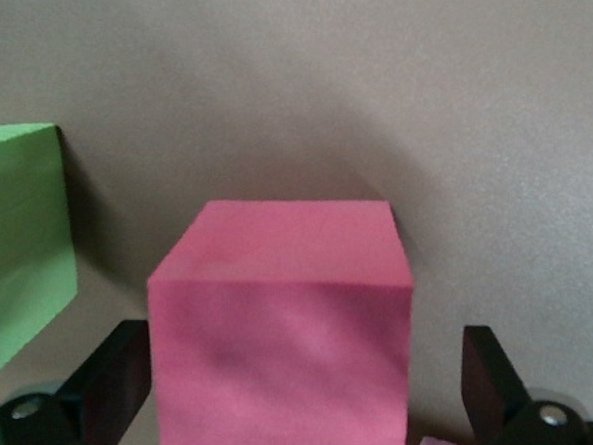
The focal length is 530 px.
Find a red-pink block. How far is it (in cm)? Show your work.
Position in the image: (283, 300)
Endpoints: (151, 338), (408, 338)
Size in pixels = 408 - 151 = 257 px
Real size ≈ 5.8 cm
Distance = focal length * real size / size in pixels = 530 * 5.8 / 257 = 12.0 cm
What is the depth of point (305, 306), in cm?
11.8
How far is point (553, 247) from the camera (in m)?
0.179
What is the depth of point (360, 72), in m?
0.168
